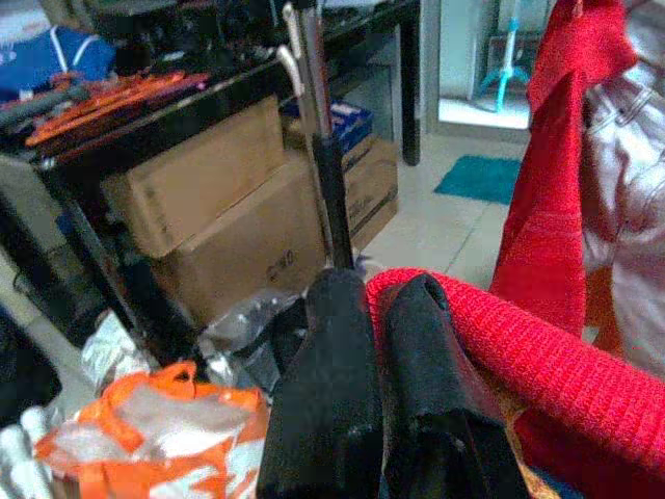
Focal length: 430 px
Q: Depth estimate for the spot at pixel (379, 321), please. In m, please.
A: 0.085 m
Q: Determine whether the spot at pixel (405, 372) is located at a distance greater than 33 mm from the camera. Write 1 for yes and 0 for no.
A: 1
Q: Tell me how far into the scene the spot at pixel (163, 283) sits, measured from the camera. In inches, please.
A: 40.0 in
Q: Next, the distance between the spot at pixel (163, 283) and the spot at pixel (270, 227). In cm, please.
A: 29.1 cm
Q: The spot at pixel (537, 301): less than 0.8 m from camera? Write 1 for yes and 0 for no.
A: 1
